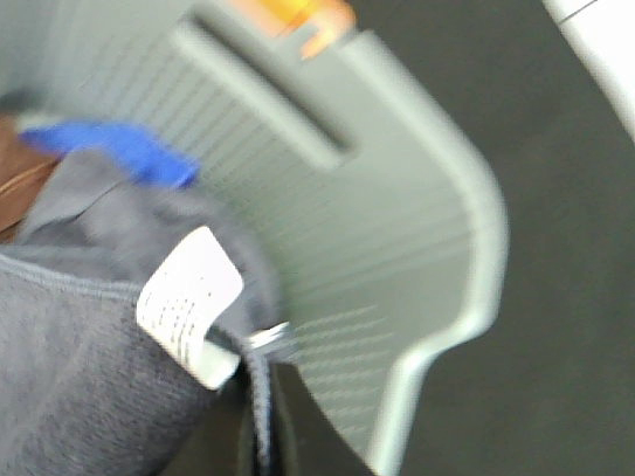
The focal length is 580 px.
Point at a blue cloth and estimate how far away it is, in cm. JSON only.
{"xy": [150, 163], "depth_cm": 36.3}
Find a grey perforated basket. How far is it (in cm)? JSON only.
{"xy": [368, 198], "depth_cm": 33.4}
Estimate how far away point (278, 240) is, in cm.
40.1
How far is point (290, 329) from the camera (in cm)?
39.6
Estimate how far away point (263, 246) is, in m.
0.410
